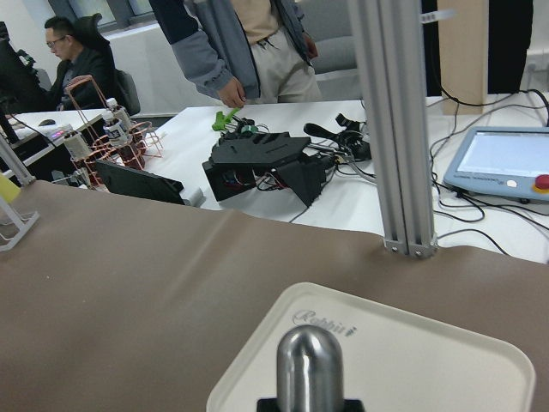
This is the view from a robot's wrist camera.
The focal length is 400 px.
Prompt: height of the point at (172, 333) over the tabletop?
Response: approximately 0.0 centimetres

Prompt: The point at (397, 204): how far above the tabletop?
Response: approximately 9.3 centimetres

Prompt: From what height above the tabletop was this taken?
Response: approximately 43.4 centimetres

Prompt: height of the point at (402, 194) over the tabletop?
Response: approximately 11.1 centimetres

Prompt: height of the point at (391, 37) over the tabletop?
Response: approximately 30.5 centimetres

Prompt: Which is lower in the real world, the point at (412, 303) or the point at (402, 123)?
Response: the point at (412, 303)

